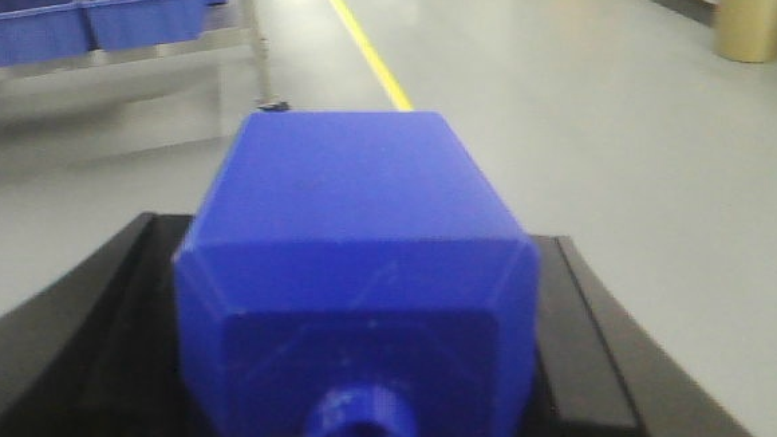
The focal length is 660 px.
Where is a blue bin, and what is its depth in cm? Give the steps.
Position in the image: (144, 7)
Endpoints: (87, 14), (202, 0)
Apparent span = √((202 - 87)² + (14 - 0)²) = 116 px
Real span ≈ 35.9 cm
Depth = focal length × real span / apparent span = 660 × 35.9 / 116 = 204.3 cm
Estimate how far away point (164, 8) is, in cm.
211.6
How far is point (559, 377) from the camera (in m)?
0.08
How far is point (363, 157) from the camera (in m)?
0.10
